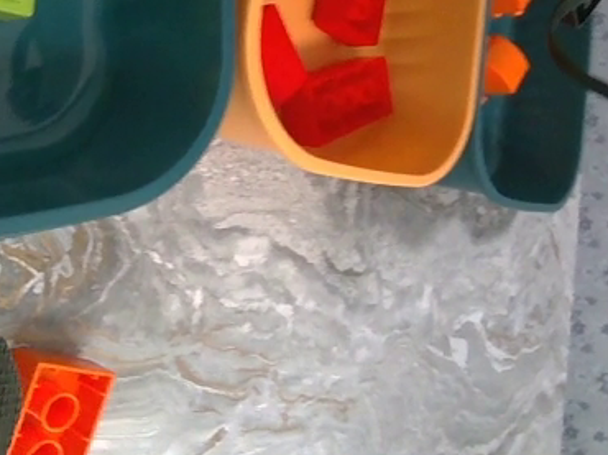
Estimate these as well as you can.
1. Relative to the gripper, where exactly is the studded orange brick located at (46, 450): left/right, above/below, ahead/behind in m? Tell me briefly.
Head 0.092 metres to the left, 0.120 metres down and 0.082 metres forward.
